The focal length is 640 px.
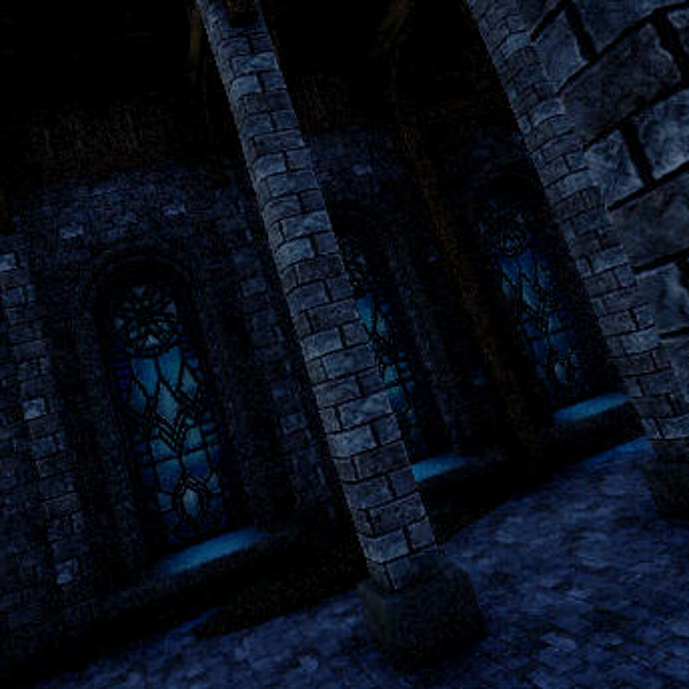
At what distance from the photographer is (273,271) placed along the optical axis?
920cm

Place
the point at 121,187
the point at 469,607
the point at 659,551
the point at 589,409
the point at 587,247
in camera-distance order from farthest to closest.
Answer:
the point at 589,409
the point at 121,187
the point at 587,247
the point at 659,551
the point at 469,607

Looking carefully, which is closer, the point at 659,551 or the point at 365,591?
the point at 365,591

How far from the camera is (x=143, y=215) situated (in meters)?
8.77

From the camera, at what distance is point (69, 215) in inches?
334

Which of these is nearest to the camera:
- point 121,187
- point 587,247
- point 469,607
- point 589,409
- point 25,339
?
point 469,607

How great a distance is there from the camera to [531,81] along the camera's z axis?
254 inches

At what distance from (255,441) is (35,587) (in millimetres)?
3023

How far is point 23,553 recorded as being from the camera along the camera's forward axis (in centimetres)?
787

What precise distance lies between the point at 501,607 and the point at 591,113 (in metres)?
4.84

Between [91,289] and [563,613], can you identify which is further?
[91,289]

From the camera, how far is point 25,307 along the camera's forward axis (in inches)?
319

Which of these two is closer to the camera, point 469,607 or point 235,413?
point 469,607

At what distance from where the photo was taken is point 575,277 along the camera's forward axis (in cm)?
1066

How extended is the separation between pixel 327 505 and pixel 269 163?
16.5 feet

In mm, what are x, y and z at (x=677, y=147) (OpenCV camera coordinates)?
(877, -532, 1693)

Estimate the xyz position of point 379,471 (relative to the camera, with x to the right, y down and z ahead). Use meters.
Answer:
(0.25, 0.95, 5.35)

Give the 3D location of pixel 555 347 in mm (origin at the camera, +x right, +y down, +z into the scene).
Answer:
(3374, -50, 10785)

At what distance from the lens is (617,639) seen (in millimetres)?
4742

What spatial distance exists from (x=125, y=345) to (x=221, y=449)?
6.42ft

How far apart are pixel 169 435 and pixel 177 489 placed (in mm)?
701

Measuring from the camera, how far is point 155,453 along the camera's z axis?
8814 mm

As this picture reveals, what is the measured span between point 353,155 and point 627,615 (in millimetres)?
7073
